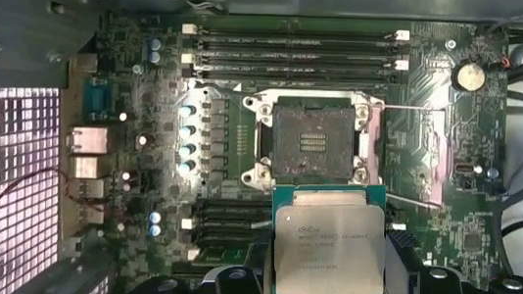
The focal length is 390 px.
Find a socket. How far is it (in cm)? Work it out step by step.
Position in the image: (309, 142)
Endpoints: (254, 139), (377, 141)
Apparent size = sqrt((377 - 254)**2 + (141 - 139)**2) = 123 px
Actual size ~ 8.8 cm
Distance from the camera = focal length * actual size / apparent size = 390 * 8.8 / 123 = 27.9 cm
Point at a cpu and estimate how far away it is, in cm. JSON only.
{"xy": [327, 248], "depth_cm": 15.2}
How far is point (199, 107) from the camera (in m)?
0.284
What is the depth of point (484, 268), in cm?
29.0
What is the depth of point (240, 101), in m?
0.284
